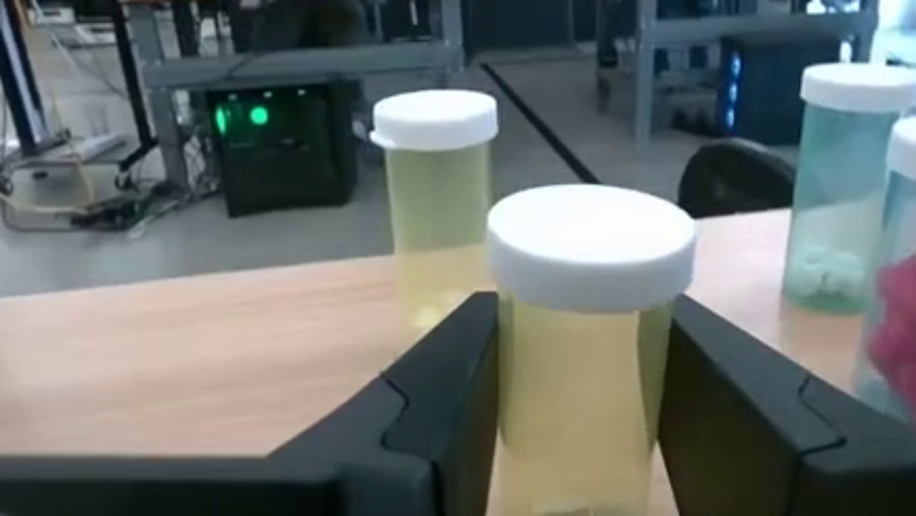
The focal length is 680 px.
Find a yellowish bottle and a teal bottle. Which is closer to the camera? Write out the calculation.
Yellowish bottle: at (587, 359), depth ≈ 9.1 cm
Teal bottle: at (852, 221), depth ≈ 17.4 cm
Depths: 9.1 < 17.4
Closer: yellowish bottle
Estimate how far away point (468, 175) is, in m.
0.146
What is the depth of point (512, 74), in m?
4.408
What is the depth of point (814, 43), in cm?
283.9
